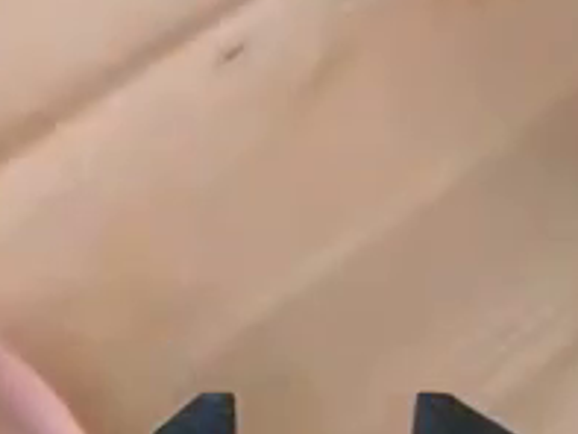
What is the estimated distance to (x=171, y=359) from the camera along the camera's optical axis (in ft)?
0.946

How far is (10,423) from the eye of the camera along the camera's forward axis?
0.918ft

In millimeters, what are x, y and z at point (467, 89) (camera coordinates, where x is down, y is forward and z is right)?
(-42, 321, 59)

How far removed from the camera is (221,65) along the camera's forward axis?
12.52 inches

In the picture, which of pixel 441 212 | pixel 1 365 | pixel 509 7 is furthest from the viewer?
pixel 509 7

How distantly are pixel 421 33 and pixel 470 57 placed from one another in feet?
0.061

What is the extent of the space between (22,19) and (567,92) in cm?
18.4

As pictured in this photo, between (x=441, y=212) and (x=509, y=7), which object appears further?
(x=509, y=7)

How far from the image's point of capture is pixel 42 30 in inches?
12.49

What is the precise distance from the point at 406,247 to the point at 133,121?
0.318 ft

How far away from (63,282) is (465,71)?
5.87 inches

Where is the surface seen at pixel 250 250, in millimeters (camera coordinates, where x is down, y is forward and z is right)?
(11, 300, -12)

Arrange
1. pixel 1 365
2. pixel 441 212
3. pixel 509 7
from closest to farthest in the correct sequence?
pixel 1 365 < pixel 441 212 < pixel 509 7

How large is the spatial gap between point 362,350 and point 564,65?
12.0 centimetres

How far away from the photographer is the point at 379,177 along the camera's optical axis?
31.0 centimetres

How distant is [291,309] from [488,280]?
6.3 cm

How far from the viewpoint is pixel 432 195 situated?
1.015 ft

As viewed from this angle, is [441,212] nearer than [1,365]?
No

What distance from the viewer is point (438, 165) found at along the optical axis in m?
0.313

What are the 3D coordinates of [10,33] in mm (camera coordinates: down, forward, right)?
(-61, 316, -93)

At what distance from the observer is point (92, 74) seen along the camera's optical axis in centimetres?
31.4

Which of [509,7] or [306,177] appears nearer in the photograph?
[306,177]

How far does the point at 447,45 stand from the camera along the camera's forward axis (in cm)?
32.5
